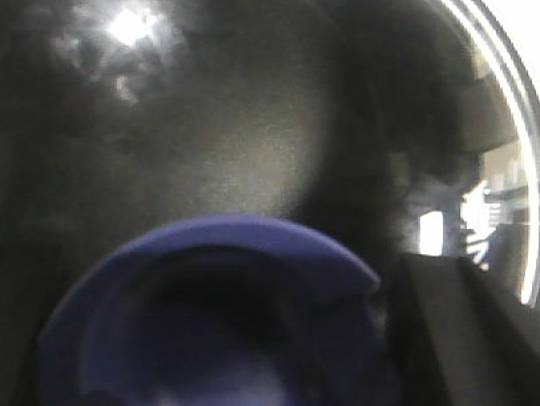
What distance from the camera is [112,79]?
20.9cm

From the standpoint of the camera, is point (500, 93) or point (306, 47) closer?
point (500, 93)

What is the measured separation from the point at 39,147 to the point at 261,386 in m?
0.135

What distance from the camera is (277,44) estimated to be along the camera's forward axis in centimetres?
21.7

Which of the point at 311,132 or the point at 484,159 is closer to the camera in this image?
the point at 484,159

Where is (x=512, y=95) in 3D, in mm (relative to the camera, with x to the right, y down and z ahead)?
(55, -25, 151)

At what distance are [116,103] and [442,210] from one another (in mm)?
113

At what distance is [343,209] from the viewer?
23.4 centimetres

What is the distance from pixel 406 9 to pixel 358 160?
74mm

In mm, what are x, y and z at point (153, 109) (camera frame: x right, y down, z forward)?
(-39, -31, 215)

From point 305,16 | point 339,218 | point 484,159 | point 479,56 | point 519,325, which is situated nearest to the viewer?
point 519,325

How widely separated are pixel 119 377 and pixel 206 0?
5.46 inches

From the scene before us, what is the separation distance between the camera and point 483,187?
0.193 metres

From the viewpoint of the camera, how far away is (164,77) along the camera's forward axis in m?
0.213

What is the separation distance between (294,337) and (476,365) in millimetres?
30

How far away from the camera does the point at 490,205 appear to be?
190 millimetres

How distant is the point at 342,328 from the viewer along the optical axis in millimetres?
106

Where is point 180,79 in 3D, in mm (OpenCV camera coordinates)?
(-30, -41, 214)

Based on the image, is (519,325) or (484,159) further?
(484,159)

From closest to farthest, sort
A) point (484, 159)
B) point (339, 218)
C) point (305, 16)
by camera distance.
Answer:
point (484, 159) < point (305, 16) < point (339, 218)

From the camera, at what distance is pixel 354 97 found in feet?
0.730

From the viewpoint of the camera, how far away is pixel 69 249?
22.2 cm

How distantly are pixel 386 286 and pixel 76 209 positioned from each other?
13.5 centimetres
